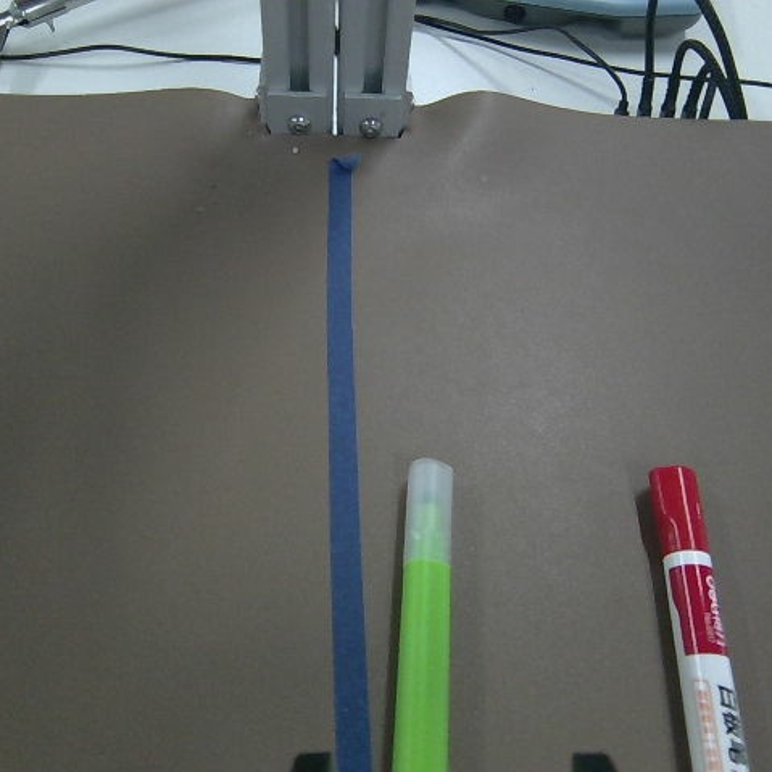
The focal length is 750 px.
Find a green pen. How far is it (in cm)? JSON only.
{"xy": [419, 735], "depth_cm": 21.0}
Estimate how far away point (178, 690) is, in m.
0.220
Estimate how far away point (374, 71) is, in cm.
32.7
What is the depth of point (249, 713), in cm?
21.8
